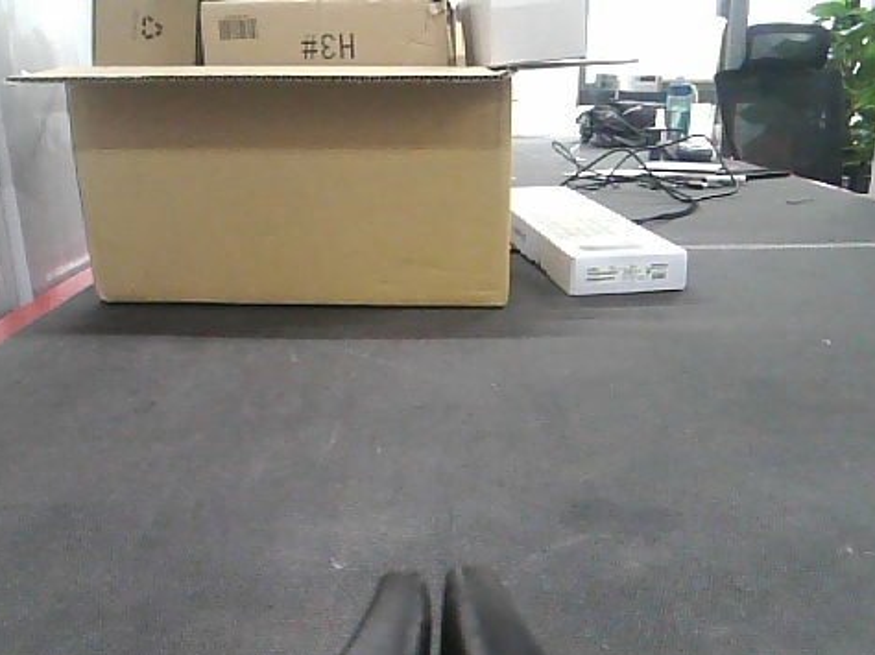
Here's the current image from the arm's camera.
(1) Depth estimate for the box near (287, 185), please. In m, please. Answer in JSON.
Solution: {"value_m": 0.926}
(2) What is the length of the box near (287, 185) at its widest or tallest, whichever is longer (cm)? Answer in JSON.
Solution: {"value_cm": 43.6}
